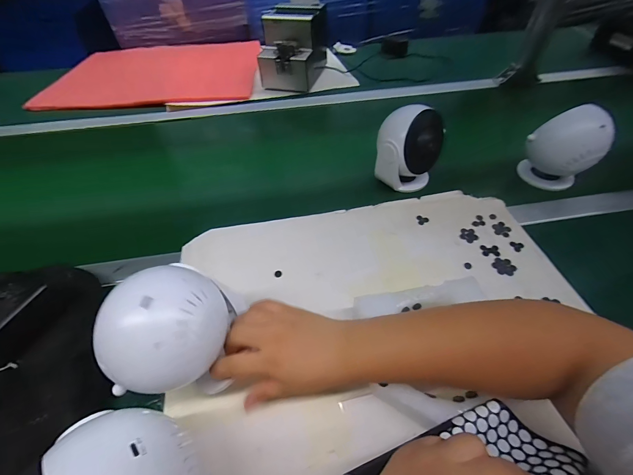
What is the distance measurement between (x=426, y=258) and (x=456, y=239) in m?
0.054

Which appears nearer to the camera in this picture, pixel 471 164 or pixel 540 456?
pixel 540 456

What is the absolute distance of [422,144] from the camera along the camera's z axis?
0.473 meters

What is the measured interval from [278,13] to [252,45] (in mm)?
243

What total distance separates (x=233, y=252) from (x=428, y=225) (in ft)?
0.955

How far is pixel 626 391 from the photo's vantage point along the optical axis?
0.651 ft

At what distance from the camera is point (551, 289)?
0.389 meters

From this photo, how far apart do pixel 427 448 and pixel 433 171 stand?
4.434 feet

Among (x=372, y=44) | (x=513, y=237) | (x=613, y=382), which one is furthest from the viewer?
(x=372, y=44)

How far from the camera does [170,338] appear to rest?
237mm

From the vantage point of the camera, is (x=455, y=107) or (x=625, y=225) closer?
(x=625, y=225)

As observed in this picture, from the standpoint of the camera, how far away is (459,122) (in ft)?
3.890

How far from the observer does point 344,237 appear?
17.96 inches

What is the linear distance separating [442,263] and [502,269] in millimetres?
74

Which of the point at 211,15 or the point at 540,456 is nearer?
the point at 540,456

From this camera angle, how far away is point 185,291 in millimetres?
259

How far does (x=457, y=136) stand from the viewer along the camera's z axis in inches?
47.92

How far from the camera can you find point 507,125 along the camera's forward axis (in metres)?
0.962

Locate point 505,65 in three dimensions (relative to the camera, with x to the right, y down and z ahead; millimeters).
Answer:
(496, -451, 810)

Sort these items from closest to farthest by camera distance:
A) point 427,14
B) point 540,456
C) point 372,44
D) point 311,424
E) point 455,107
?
point 540,456
point 311,424
point 372,44
point 427,14
point 455,107

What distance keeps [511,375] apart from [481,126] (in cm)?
106.3

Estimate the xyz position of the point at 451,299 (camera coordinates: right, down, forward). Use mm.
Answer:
(153, 70, 349)

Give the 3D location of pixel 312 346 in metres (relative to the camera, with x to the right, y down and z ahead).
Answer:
(-0.004, 0.096, 0.272)
